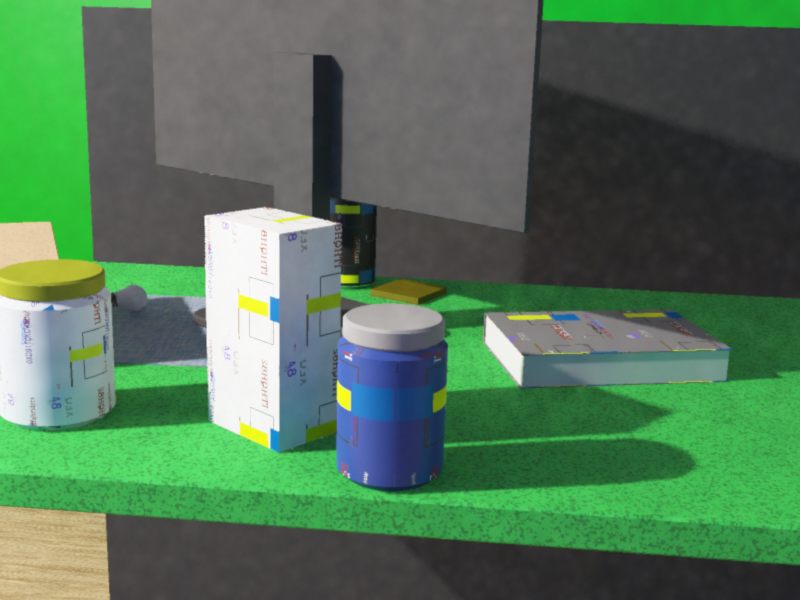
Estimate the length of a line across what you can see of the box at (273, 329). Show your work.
Physical size ≈ 18.5 cm
Edge pixels: (273, 209), (273, 449)
Size in pixels = 449 − 209 = 240 px
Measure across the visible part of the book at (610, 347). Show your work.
Physical size ≈ 22.4 cm
Edge pixels: (489, 350), (727, 346)
Size in pixels = √((727 − 489)² + (350 − 346)²) = 238 px
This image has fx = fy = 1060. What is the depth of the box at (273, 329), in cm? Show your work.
Distance = focal length × physical size ÷ size in pixels = 1060 × 18.5 ÷ 240 = 81.7 cm
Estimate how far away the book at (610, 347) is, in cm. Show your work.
Distance = focal length × physical size ÷ size in pixels = 1060 × 22.4 ÷ 238 = 99.8 cm
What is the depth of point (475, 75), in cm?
91.3
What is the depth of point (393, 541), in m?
1.668
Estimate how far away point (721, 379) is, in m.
0.986
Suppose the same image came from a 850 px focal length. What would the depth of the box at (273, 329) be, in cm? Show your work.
Distance = focal length × physical size ÷ size in pixels = 850 × 18.5 ÷ 240 = 65.5 cm
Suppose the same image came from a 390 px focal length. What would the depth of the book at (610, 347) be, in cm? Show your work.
Distance = focal length × physical size ÷ size in pixels = 390 × 22.4 ÷ 238 = 36.7 cm
